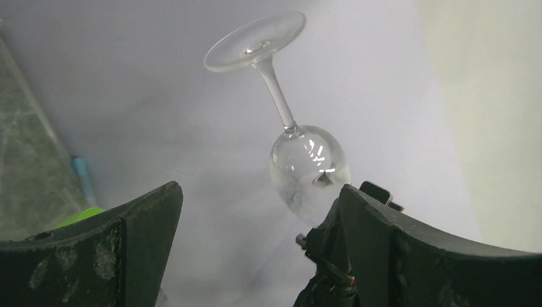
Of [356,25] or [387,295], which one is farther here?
[356,25]

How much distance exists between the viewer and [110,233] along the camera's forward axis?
8.4cm

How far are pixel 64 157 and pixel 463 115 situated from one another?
101.4cm

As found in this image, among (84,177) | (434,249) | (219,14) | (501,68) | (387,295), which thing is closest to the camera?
(434,249)

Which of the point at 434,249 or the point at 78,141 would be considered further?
the point at 78,141

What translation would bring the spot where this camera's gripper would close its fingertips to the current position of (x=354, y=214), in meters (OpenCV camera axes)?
(0.043, 0.009, -0.028)

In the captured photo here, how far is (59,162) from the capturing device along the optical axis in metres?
0.611

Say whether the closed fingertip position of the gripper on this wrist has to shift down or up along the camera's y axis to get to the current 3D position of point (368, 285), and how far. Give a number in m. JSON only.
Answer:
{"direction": "down", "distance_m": 0.032}

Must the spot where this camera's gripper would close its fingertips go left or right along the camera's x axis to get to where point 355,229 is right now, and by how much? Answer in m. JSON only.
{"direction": "right", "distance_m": 0.043}

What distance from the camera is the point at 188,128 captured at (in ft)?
2.160

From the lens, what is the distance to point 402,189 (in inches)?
28.65

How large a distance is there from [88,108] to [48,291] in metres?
0.721

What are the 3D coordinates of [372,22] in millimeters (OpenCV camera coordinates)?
(229, -297, 611)

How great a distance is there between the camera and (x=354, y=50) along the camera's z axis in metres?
0.622

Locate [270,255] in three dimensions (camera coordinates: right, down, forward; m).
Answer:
(0.001, 0.264, 0.726)

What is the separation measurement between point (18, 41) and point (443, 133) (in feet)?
3.448

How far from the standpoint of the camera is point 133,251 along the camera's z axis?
0.319 ft

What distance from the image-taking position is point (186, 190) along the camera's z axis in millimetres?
694

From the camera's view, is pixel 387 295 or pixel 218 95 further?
pixel 218 95

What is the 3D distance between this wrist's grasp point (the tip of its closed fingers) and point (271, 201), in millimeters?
552

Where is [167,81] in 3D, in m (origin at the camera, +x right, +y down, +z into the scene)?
(-0.239, -0.170, 0.636)

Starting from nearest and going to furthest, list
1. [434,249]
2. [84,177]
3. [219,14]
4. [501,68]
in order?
[434,249] → [219,14] → [84,177] → [501,68]

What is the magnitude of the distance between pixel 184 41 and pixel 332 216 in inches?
21.23

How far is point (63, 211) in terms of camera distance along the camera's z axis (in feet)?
1.885

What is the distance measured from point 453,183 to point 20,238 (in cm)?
97.6

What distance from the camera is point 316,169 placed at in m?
0.232

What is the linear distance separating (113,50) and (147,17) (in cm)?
11.1
